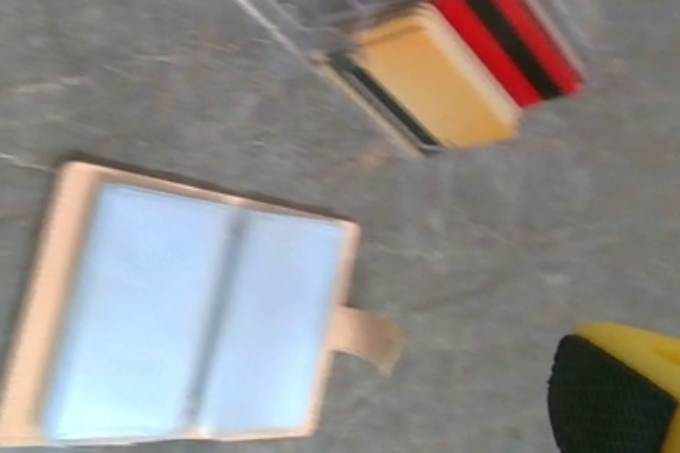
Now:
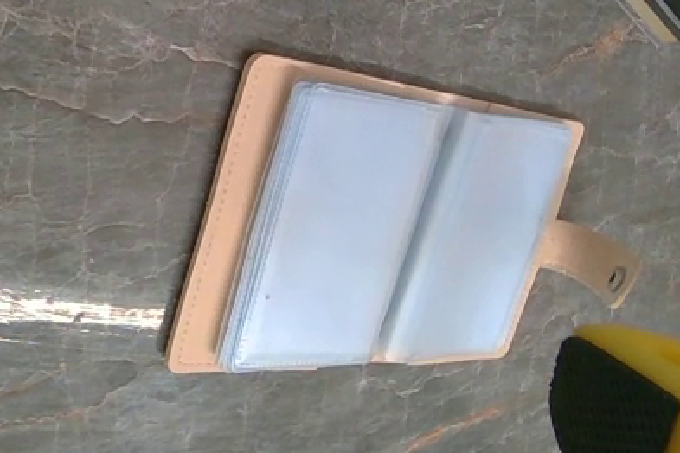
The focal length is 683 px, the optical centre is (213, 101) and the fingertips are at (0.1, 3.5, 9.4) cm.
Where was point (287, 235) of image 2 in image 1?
[97, 315]
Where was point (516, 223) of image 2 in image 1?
[305, 309]
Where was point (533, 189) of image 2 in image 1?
[316, 278]
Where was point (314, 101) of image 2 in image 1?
[117, 199]
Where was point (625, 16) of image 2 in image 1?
[382, 137]
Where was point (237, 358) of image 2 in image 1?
[55, 430]
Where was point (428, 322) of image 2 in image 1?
[233, 398]
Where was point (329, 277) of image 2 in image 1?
[138, 354]
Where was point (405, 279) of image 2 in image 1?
[210, 358]
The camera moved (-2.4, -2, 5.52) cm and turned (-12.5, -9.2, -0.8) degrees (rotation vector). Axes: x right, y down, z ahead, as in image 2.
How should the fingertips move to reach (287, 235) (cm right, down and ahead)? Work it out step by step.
Same point in image 1: (97, 315)
Lens distortion: small
With the camera's turn undone = (97, 315) rotated by (12.5, 9.2, 0.8) degrees = (209, 157)
Disparity in x = 209 − 287 = -78 px
Pixels from centre = 209 − 213 = -4 px
Depth = (focal length × move right − pixels from centre × move ahead) / disparity = (683 × (-2.4) − (-4) × 5.52) / (-78) = (-1639.2 − (-22.08)) / (-78) = -1617.12 / (-78) = 20.7 cm
Right of the camera = (x − centre x) × depth / focal length = (287 − 213) × 20.7 / 683 = 2.2 cm
Down from the camera = (y − centre y) × depth / focal length = (235 − 101) × 20.7 / 683 = 4.1 cm
Offset = (right, down, depth) − fingertips = (2.2, 4.1, 20.7) − (0.1, 3.5, 9.4) = (2.1, 0.6, 11.3) cm
Between the fingers? no
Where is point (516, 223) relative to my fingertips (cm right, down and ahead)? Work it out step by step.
Same point in image 1: (305, 309)
Lens distortion: small
With the camera's turn undone = (305, 309) rotated by (12.5, 9.2, 0.8) degrees = (412, 160)
Disparity in x = 412 − 516 = -104 px
Pixels from centre = 412 − 213 = 199 px
Depth = (focal length × move right − pixels from centre × move ahead) / disparity = (683 × (-2.4) − 199 × 5.52) / (-104) = (-1639.2 − 1098.48) / (-104) = -2737.68 / (-104) = 26.3 cm
Right of the camera = (x − centre x) × depth / focal length = (516 − 213) × 26.3 / 683 = 11.7 cm
Down from the camera = (y − centre y) × depth / focal length = (223 − 101) × 26.3 / 683 = 4.7 cm
Offset = (right, down, depth) − fingertips = (11.7, 4.7, 26.3) − (0.1, 3.5, 9.4) = (11.6, 1.2, 16.9) cm
Between the fingers? no
